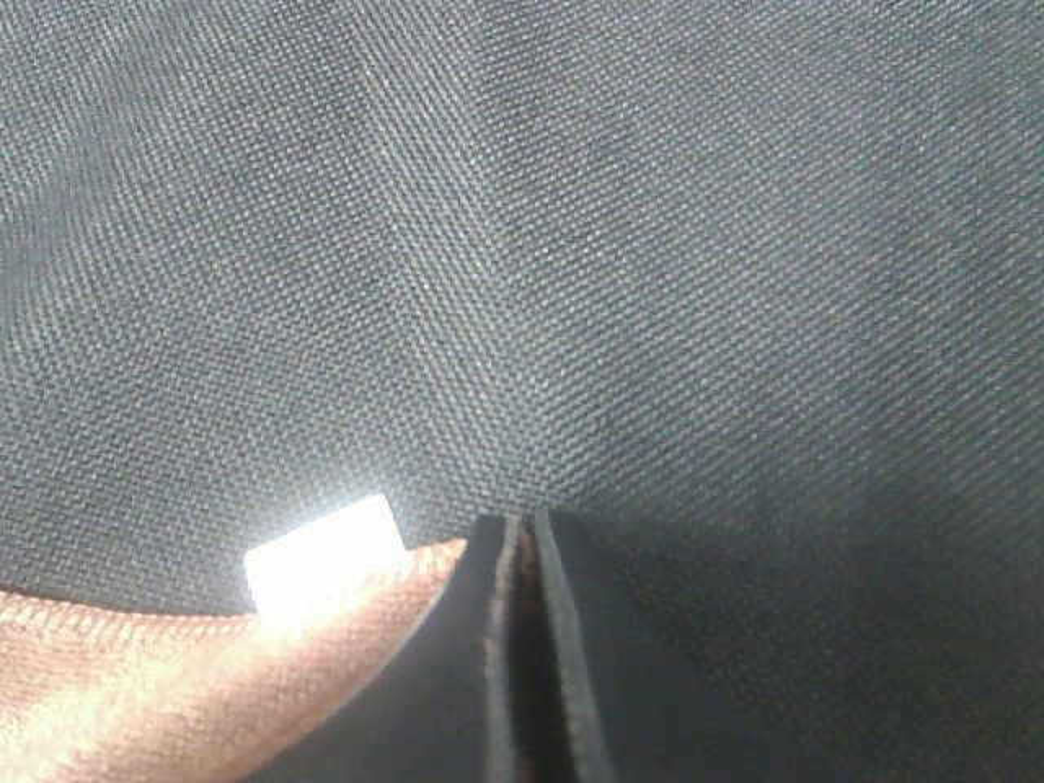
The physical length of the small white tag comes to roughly 0.025 metres.
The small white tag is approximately 0.010 metres in width.
